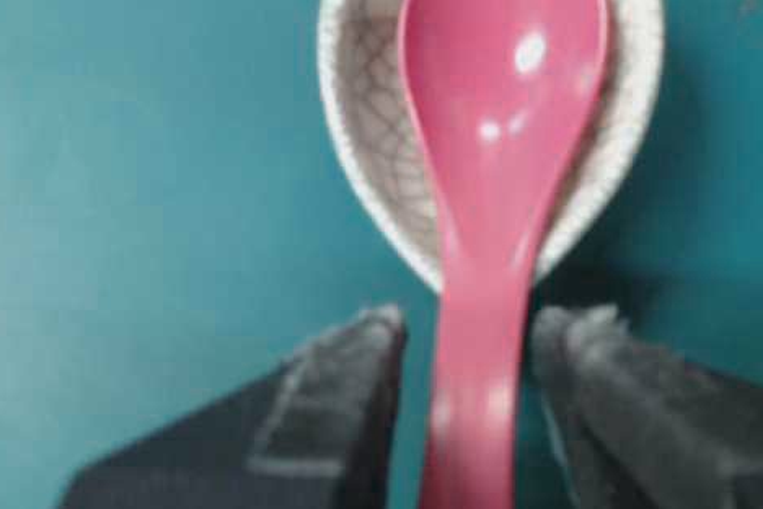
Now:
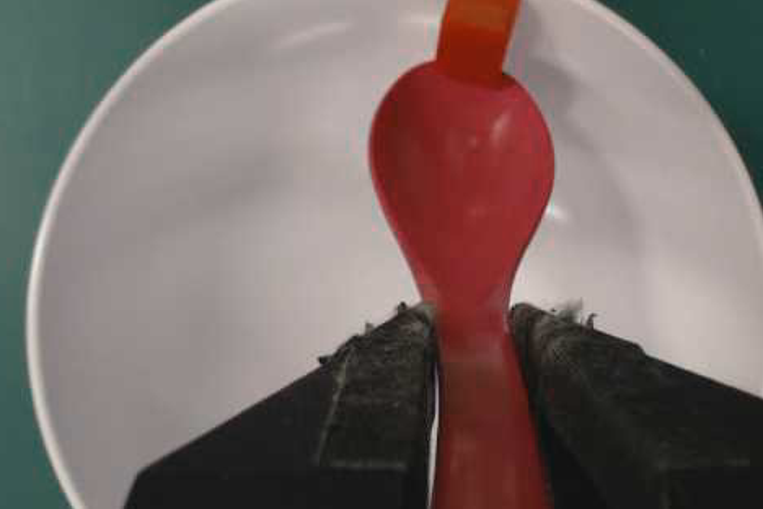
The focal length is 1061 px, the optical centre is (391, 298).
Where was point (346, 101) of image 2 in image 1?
out of view
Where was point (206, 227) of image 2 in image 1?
out of view
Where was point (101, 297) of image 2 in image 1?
out of view
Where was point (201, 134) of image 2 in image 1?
out of view
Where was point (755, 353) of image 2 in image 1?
out of view
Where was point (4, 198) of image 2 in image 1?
out of view
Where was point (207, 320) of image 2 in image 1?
out of view
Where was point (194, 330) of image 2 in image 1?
out of view
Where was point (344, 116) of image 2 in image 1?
out of view
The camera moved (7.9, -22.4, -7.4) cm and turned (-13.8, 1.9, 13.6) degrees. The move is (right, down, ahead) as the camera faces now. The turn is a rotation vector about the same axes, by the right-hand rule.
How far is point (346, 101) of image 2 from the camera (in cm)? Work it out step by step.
In image 1: out of view, so can't triangulate
Depth by eye ≈ 27.0 cm
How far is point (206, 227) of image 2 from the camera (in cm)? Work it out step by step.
In image 1: out of view, so can't triangulate
Depth by eye ≈ 26.7 cm
